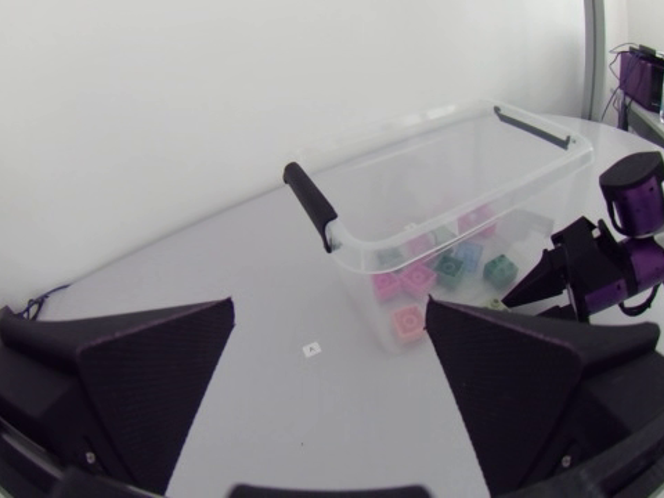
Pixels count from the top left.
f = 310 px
**Question:** Give the depth of pixel 80,111 relative to the camera. (Unit: centimeters) A rough figure will do. Number only.
**Answer:** 37

**Question:** Which is more close to camera, pixel 147,43 or pixel 372,64?
**Answer:** pixel 147,43

**Question:** Find the distance between pixel 259,412 and the camera. (Unit: centimeters) A rough figure will do. Number only.
**Answer:** 29

**Question:** Distance from camera to pixel 504,38: does it exceed 28cm? (yes/no)
**Answer:** Yes

**Question:** Could you estimate how far pixel 309,43 is from the camera? (Unit: centimeters) A rough figure will do. Number only.
**Answer:** 49

**Question:** Could you check if pixel 469,169 is closer to the camera than 80cm? (yes/no)
**Answer:** Yes

**Question:** If you measured straight from pixel 504,38 to pixel 309,43 with a ruler, what would you get? (Unit: centimeters) A rough figure will do. Number only.
**Answer:** 59

